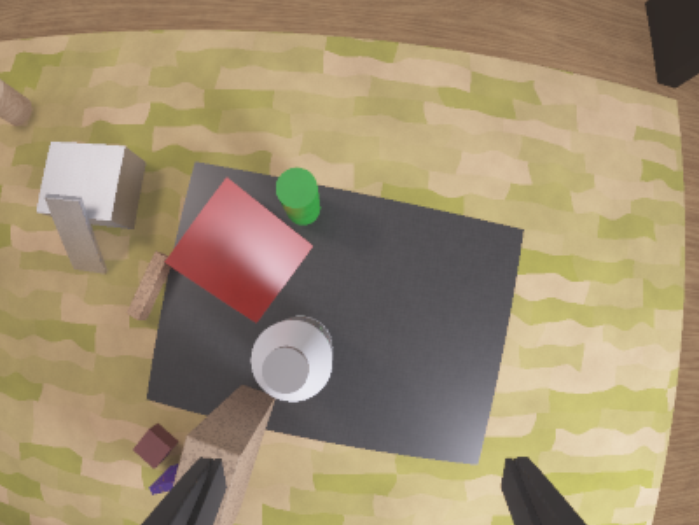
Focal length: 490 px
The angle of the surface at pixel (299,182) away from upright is 90 deg.
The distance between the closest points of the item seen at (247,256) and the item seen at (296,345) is 2 cm.
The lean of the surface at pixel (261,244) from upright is 58 deg.
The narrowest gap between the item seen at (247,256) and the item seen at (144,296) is 1 cm.
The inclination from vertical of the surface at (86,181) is 90 deg.
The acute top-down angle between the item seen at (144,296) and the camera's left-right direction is 64 deg.
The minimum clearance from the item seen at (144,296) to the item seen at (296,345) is 12 cm.
